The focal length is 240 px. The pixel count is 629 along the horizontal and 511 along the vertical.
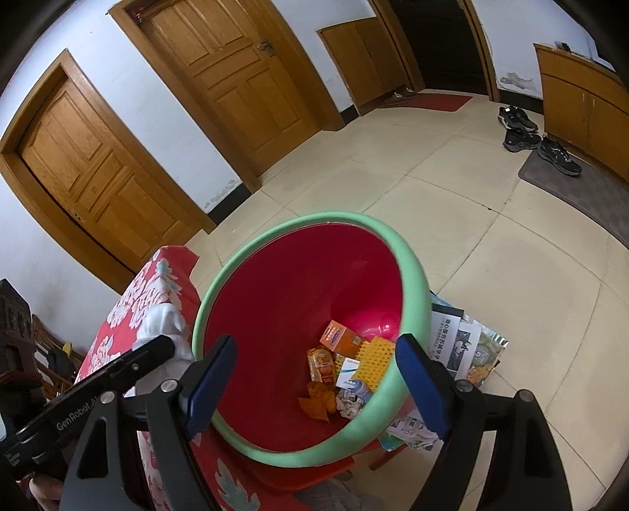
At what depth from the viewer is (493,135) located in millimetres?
930

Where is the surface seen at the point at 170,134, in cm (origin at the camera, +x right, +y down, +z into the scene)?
(-93.9, -89.9, 116.7)

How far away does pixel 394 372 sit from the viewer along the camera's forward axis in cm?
11.6

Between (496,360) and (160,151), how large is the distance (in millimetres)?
1829

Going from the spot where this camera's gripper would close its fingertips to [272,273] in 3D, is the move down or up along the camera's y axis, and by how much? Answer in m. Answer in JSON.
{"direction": "up", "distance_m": 0.036}

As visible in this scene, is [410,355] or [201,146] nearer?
[410,355]

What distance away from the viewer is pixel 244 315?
0.302 m

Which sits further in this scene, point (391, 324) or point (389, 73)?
point (389, 73)

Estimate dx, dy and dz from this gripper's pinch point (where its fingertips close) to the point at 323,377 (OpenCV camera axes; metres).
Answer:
(0.012, 0.133, 0.236)

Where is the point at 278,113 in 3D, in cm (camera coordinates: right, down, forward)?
(-30.5, -131.8, 166.1)

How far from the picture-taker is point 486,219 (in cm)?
70.9

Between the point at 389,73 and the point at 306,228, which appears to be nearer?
the point at 306,228

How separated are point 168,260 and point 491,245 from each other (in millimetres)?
906

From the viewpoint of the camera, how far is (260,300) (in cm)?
31.3

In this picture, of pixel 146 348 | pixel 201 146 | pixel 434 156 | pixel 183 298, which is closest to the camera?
pixel 146 348

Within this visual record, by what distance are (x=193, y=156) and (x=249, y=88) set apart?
0.723 m

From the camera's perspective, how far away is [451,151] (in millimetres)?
1007

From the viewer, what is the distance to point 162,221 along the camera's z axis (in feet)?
5.329

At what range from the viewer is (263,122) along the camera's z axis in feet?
5.375

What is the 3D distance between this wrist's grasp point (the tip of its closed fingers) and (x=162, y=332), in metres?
0.116

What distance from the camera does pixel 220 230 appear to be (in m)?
1.618

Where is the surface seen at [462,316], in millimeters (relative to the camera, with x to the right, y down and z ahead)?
(241, 70, 336)

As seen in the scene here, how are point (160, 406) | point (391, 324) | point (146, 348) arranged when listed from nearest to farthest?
point (160, 406) → point (146, 348) → point (391, 324)

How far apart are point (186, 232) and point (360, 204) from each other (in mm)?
1440

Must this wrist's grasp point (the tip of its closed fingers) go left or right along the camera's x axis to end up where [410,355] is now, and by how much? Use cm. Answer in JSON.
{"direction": "right", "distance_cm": 3.9}

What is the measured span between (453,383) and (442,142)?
1442mm

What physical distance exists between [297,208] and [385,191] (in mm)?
494
